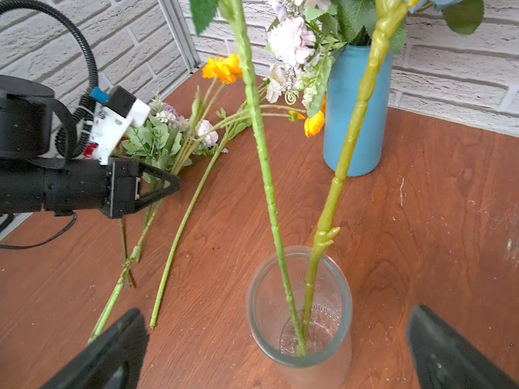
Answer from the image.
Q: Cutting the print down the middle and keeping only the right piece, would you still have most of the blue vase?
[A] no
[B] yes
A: [B] yes
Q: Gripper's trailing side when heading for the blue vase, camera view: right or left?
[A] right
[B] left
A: [B] left
